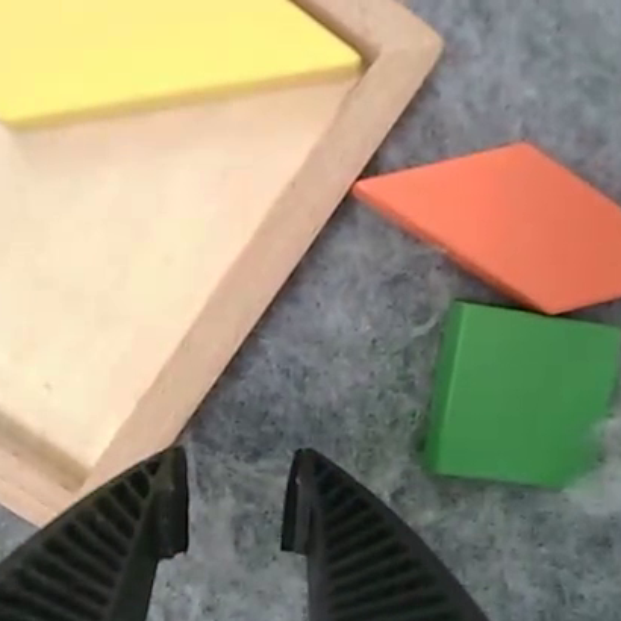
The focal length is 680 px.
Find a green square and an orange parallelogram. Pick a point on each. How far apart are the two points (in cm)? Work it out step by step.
Green square: at (523, 390), depth: about 14.0 cm
Orange parallelogram: at (523, 227), depth: about 13.6 cm
Gap in the image plane: about 3.2 cm
Depth gap = 14.0 - 13.6 = 0.4 cm
Distance = sqrt(gap in the image plane^2 + depth gap^2) = sqrt(3.2^2 + 0.4^2) = 3.2 cm
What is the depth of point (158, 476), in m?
0.112
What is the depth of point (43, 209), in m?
0.135
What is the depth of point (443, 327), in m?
0.145
